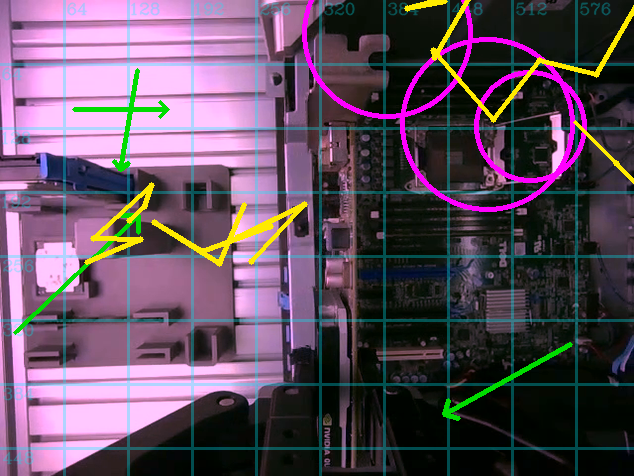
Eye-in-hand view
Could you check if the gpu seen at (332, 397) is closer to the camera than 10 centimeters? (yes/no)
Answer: no
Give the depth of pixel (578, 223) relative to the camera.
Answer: 40 centimeters
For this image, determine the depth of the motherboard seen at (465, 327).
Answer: 40 centimeters
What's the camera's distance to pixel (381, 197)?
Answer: 40 centimeters
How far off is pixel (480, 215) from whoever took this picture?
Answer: 40 centimeters
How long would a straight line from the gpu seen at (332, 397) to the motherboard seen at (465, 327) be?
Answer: 31 centimeters
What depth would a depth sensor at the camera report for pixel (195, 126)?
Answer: 41 centimeters
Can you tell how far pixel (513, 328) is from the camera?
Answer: 40 centimeters
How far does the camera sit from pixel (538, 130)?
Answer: 40 centimeters
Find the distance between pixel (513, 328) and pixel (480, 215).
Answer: 12 centimeters
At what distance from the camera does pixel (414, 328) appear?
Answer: 40 centimeters
